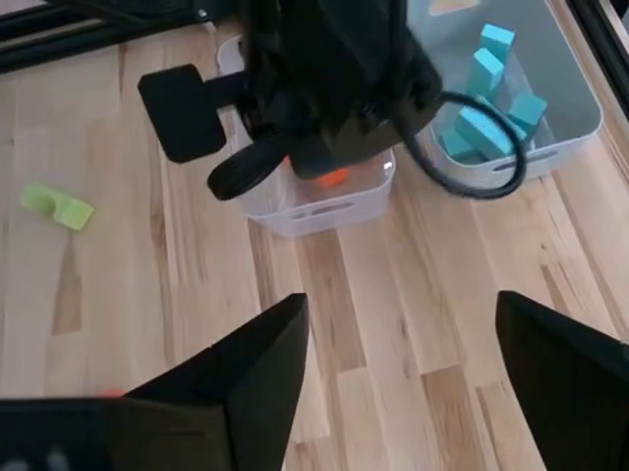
To aim at the cyan block near 488,67, where should the TCP go, across and up or down? Report lengths in cm. Count left and up as positive.
[-10.2, +6.5]
